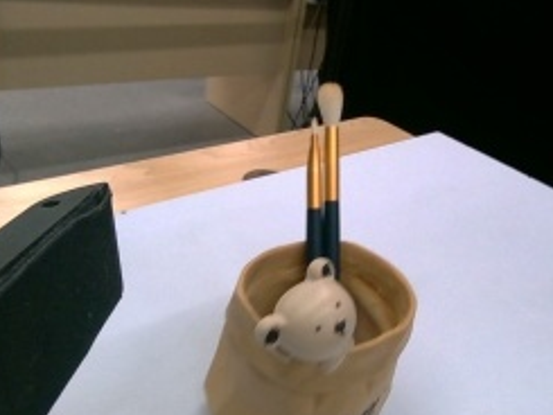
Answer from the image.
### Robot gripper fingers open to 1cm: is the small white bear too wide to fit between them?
Yep

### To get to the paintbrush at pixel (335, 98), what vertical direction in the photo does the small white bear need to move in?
Up

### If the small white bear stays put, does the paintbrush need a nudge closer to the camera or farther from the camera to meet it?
Closer

